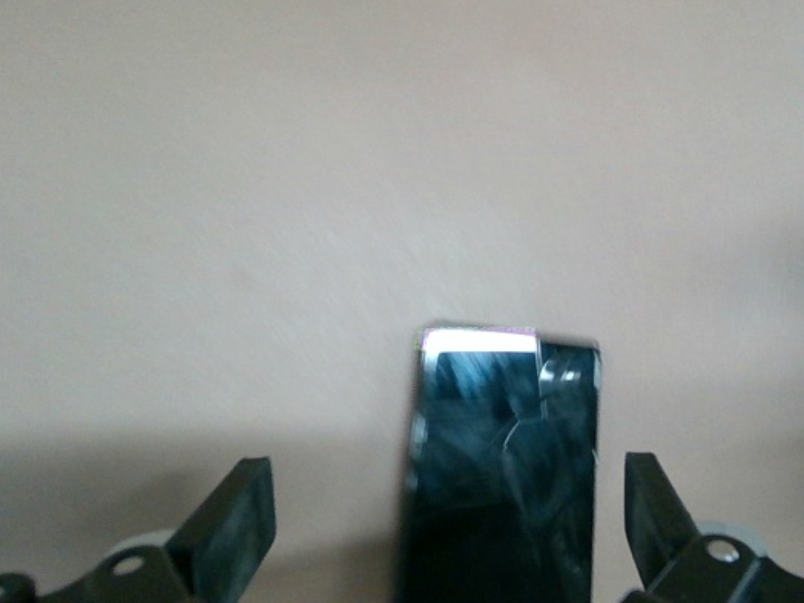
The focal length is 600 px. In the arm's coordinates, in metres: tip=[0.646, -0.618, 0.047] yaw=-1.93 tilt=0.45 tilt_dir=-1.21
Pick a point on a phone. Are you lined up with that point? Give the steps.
Phone: pixel (500, 465)
Going straight down, the gripper lands at: (411, 443)
Gap right in the picture ≈ 0.035 m
Gap up in the picture ≈ -0.010 m
Picture right, in the arm's axes = (cos(yaw), sin(yaw)) = (cos(-1.93), sin(-1.93)) = (-0.352, -0.936)
Picture up, in the arm's axes = (-sin(yaw), cos(yaw)) = (0.936, -0.352)
Move = gap right * picture right + gap up * picture up = 0.035 * (-0.352, -0.936) + (-0.010) * (0.936, -0.352) = (-0.022, -0.029) m
New position = tip + move = (0.646, -0.618) + (-0.022, -0.029) = (0.624, -0.647) m
Distance to move = sqrt((-0.022)^2 + (-0.029)^2) = 0.036 m
Lined up (within 0.02 m)? 0.036 >= 0.02, so no
